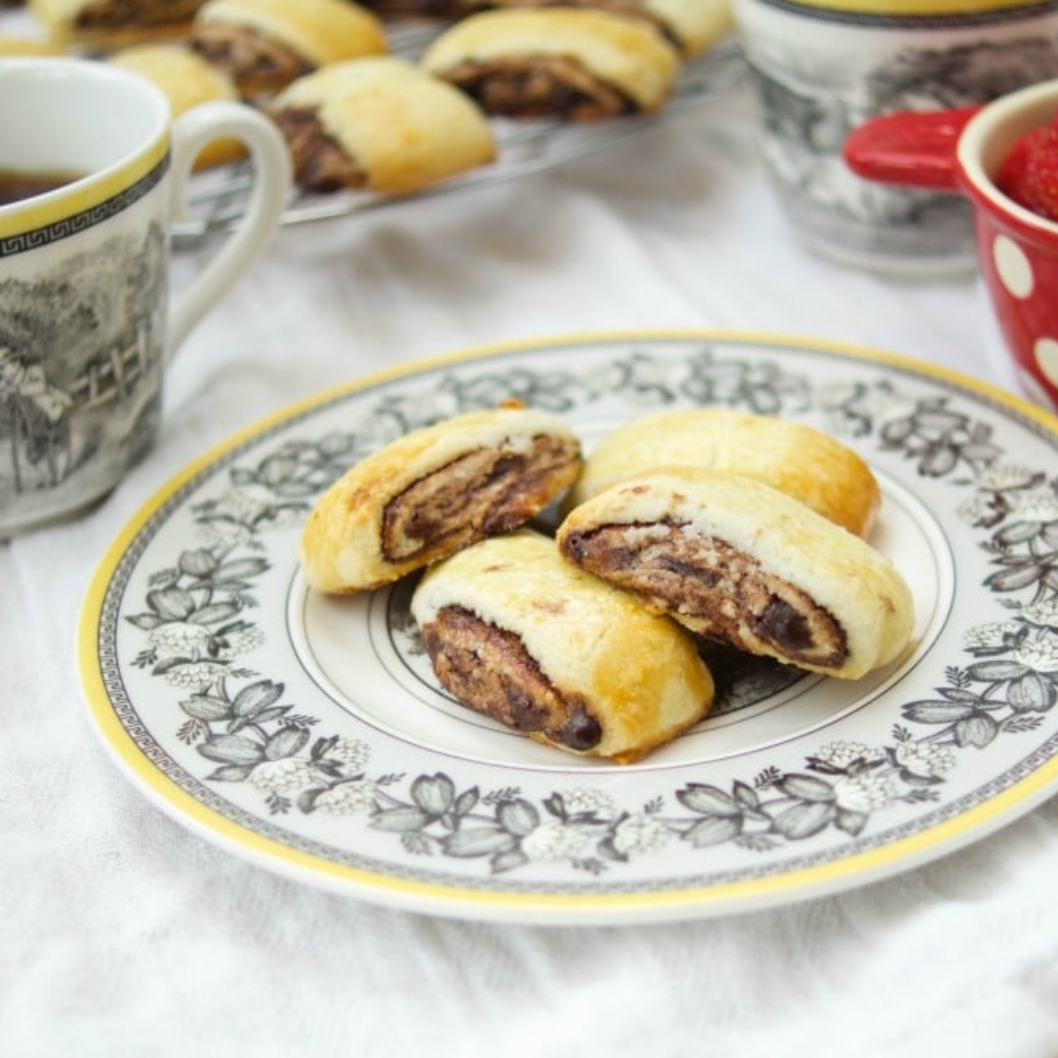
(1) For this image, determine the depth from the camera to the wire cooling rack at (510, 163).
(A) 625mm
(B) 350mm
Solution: (A) 625mm
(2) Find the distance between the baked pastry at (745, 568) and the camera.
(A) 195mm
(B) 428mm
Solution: (B) 428mm
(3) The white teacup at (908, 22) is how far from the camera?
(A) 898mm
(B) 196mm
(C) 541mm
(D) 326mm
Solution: (C) 541mm
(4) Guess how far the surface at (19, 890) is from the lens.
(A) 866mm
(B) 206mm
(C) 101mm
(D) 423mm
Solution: (D) 423mm
